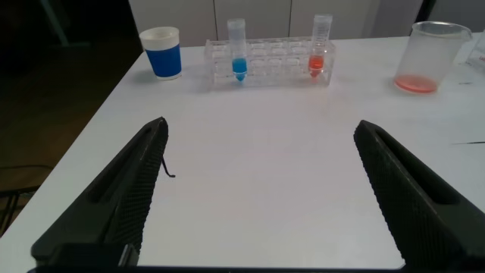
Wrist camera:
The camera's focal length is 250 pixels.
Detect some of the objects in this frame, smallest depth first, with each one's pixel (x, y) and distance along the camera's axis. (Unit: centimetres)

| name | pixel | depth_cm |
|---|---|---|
| clear plastic beaker | [433, 47] | 38.6 |
| tube with red liquid | [322, 23] | 41.5 |
| tube with blue liquid | [236, 27] | 42.8 |
| clear plastic tube rack | [283, 61] | 45.4 |
| blue and white paper cup | [161, 45] | 46.8 |

